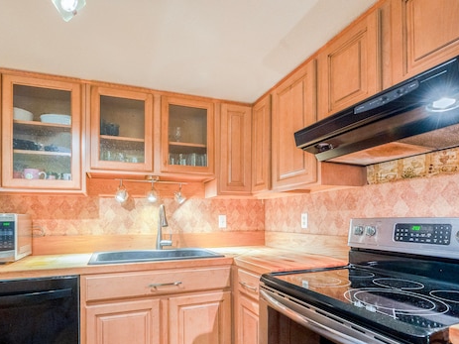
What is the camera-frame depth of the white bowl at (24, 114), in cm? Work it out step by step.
Edge pixels: (13, 113), (33, 116)
True size parallel to the image plane ~ 12.7 cm
Size in the image = sqrt((33 - 13)**2 + (116 - 113)**2) = 20 px
Focal length ~ 270 px
Depth = focal length * true size / size in the image = 270 * 12.7 / 20 = 171.4 cm
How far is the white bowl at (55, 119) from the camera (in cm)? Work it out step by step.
Edge pixels: (39, 117), (71, 120)
True size parallel to the image plane ~ 20.6 cm
Size in the image = sqrt((71 - 39)**2 + (120 - 117)**2) = 32 px
Depth = focal length * true size / size in the image = 270 * 20.6 / 32 = 173.8 cm
